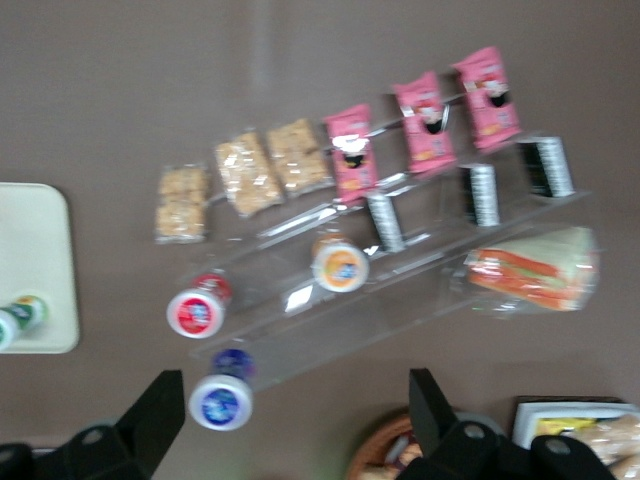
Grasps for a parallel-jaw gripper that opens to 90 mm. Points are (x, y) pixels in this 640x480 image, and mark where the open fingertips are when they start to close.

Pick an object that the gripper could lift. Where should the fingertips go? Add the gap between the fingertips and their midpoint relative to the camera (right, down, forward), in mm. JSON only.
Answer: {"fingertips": [[308, 272], [369, 251]], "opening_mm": 78, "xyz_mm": [18, 26, 467]}

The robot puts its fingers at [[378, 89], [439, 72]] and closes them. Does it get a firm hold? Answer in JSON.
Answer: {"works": false, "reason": "off_balance"}

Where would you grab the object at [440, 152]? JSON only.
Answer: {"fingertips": [[395, 133], [448, 120]]}

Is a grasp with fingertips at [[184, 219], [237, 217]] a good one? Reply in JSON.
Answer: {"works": false, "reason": "finger_hits_object"}

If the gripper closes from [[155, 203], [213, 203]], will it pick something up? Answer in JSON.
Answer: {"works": true}

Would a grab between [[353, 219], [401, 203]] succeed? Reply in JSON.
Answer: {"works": true}

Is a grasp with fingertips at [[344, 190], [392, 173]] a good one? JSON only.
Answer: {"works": false, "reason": "slips"}

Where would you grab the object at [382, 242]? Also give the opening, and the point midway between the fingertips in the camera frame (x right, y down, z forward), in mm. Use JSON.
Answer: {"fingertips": [[361, 226], [399, 213]], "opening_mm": 50, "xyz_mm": [70, -26, 486]}

